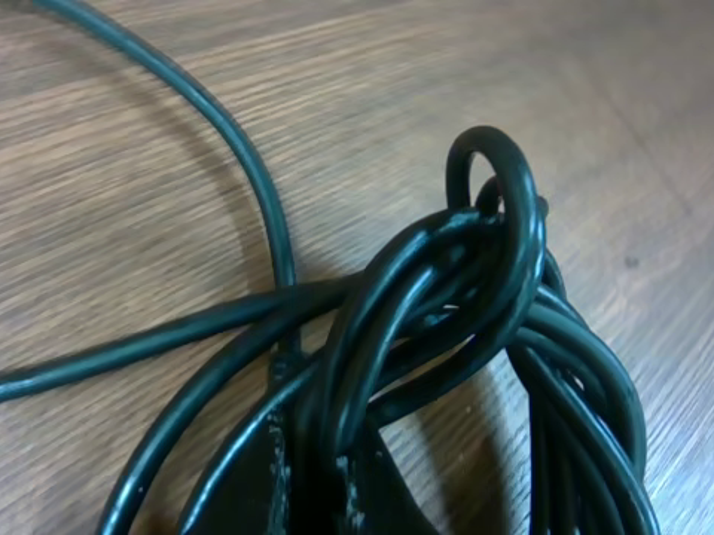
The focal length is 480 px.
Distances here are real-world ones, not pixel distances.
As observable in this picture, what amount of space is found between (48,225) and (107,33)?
2.40 inches

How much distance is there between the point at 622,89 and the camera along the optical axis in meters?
0.24

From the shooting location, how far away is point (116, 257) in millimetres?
113

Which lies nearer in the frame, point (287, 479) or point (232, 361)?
point (287, 479)

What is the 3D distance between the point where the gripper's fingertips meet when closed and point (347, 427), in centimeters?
1.6

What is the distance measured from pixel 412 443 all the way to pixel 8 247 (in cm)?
11.0

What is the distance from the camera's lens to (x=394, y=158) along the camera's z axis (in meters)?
0.16

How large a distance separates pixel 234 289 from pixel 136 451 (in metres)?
0.04

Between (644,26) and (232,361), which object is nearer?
(232,361)

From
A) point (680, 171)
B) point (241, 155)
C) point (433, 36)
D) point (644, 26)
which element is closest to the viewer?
point (241, 155)

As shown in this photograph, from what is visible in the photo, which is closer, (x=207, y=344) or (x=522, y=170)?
(x=522, y=170)

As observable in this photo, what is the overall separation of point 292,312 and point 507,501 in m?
0.08

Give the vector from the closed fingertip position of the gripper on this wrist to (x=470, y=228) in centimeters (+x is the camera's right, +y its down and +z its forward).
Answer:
(3.0, -4.2, 0.1)

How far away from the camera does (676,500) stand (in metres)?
0.16

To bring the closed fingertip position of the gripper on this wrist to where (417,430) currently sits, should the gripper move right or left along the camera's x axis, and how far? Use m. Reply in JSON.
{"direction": "right", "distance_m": 0.024}

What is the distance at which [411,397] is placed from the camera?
0.10 m

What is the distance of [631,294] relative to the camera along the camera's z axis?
0.19m

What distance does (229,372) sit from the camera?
0.350ft

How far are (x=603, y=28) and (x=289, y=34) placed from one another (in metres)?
0.18

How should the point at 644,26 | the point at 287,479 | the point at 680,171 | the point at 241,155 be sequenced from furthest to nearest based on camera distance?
the point at 644,26 > the point at 680,171 > the point at 241,155 > the point at 287,479

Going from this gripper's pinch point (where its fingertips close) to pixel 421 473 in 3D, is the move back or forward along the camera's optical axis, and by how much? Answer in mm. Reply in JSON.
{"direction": "forward", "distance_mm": 31}

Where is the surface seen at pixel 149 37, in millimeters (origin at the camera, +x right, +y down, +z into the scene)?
(-62, -69, 140)

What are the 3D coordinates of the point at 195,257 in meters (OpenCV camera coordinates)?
(-0.042, -0.002, 0.121)

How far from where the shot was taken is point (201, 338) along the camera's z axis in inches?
4.46

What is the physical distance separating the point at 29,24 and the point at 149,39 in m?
0.03

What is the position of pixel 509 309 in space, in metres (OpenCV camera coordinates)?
(0.029, 0.008, 0.095)

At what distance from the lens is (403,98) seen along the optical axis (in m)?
0.18
